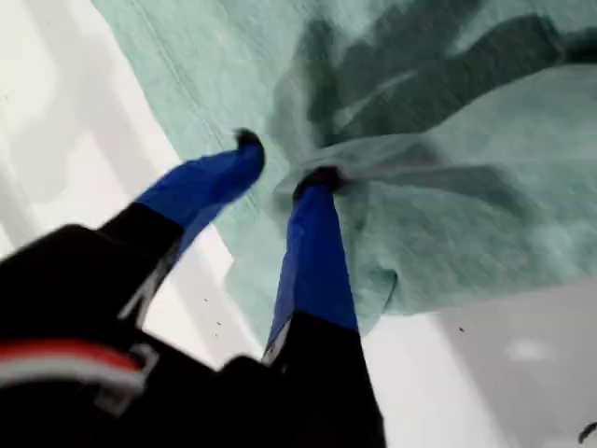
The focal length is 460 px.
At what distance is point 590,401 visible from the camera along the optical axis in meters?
0.167
